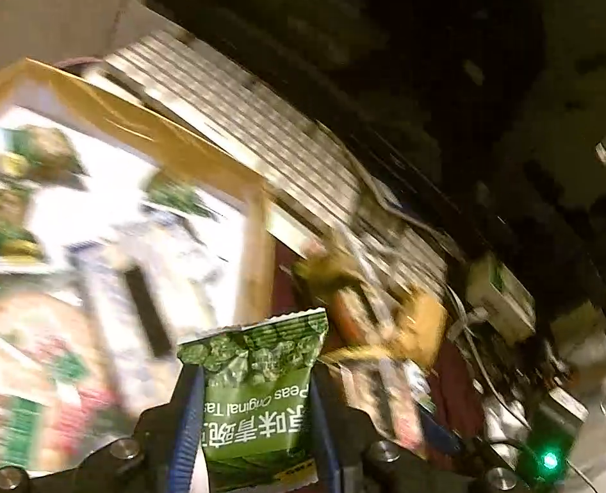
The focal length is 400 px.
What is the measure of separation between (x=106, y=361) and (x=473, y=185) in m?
0.422

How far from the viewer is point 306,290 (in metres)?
0.310

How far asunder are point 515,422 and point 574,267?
0.216 metres

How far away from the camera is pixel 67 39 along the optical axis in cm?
113.0

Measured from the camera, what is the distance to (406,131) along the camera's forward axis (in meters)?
0.420

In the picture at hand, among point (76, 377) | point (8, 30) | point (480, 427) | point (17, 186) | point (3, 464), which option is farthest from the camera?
point (8, 30)

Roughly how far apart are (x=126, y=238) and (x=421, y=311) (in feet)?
0.872

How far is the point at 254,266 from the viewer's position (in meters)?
0.262

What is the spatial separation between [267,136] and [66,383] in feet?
0.963

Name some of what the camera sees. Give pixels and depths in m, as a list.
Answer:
- green foil pea packet (257, 406): 0.107 m

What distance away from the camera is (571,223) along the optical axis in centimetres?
41.4

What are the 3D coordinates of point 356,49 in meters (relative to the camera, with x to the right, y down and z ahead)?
(0.060, -0.204, 0.373)

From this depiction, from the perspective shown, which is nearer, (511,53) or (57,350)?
(57,350)

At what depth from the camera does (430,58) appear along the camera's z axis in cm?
35.9

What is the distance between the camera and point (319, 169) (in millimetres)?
396

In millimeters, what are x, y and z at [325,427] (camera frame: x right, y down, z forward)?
(6, 42, 86)

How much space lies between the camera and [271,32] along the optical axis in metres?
0.377

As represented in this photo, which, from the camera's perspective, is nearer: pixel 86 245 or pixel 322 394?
pixel 322 394
